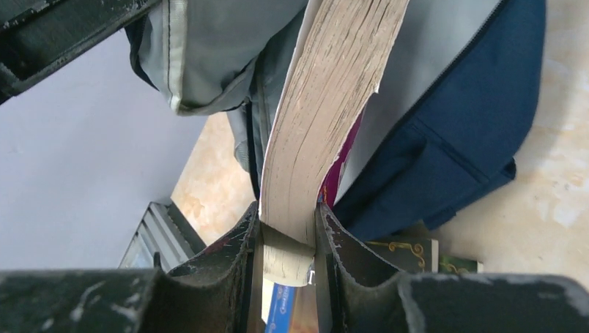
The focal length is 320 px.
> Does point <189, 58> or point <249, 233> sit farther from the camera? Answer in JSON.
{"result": "point <189, 58>"}
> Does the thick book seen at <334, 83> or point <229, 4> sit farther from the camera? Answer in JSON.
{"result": "point <229, 4>"}
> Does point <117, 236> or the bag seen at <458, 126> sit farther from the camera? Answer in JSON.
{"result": "point <117, 236>"}
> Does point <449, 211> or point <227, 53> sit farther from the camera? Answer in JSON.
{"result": "point <227, 53>"}
